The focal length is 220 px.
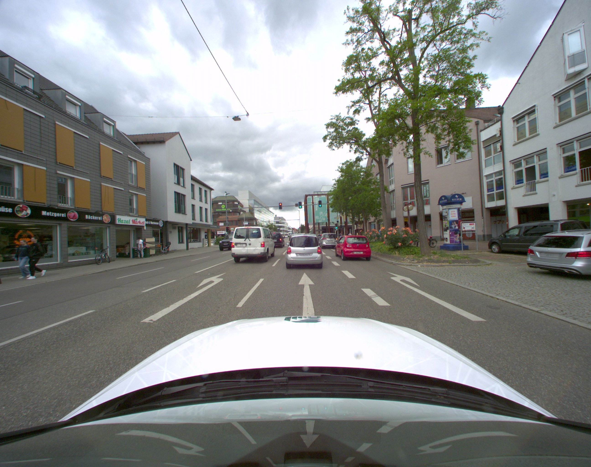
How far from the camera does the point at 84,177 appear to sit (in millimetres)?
14107

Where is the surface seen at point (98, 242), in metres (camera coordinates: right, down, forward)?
(-14.68, 0.70, 16.13)

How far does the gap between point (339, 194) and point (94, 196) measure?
2021 cm

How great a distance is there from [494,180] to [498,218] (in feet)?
16.1

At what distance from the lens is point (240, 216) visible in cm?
7255

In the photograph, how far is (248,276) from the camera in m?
8.25

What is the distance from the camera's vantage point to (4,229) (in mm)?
14445

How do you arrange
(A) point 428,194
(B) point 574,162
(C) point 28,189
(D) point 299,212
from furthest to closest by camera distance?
(D) point 299,212, (A) point 428,194, (B) point 574,162, (C) point 28,189

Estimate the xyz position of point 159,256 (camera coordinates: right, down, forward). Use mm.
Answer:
(-12707, 2146, 20093)

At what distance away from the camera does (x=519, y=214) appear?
22.2 m

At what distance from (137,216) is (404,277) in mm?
20571

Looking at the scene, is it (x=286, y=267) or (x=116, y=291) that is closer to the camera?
(x=116, y=291)

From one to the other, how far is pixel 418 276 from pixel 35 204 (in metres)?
18.5

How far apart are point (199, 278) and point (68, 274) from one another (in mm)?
7921

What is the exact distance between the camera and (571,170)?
47.6 feet

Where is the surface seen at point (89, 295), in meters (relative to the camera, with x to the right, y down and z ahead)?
(-5.61, 1.68, 5.91)

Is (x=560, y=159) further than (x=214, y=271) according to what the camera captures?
Yes

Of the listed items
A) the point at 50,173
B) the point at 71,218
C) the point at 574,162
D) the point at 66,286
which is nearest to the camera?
the point at 66,286

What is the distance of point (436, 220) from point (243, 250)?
2353 cm

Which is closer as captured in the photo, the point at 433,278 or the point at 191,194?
the point at 433,278

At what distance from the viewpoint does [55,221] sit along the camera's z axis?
12.4 metres

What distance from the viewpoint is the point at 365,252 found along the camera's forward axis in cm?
1228

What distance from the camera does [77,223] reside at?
44.5 ft
